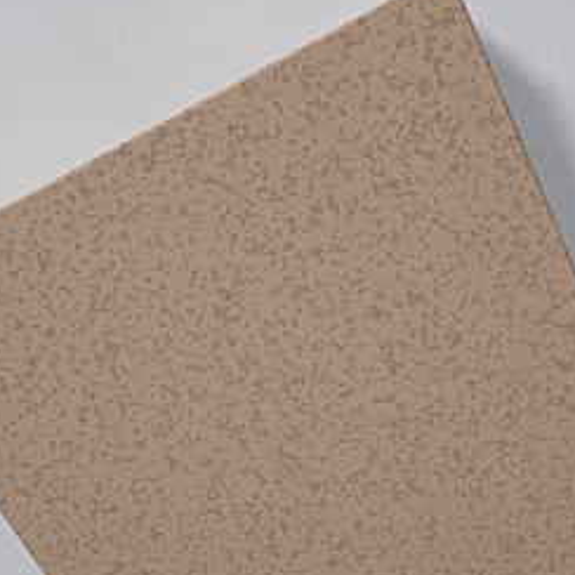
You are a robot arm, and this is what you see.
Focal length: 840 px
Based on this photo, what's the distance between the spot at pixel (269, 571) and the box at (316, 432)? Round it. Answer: 0.04 m
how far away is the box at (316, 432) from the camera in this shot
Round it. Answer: 0.19 m
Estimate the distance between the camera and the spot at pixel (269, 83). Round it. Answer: 0.18 m
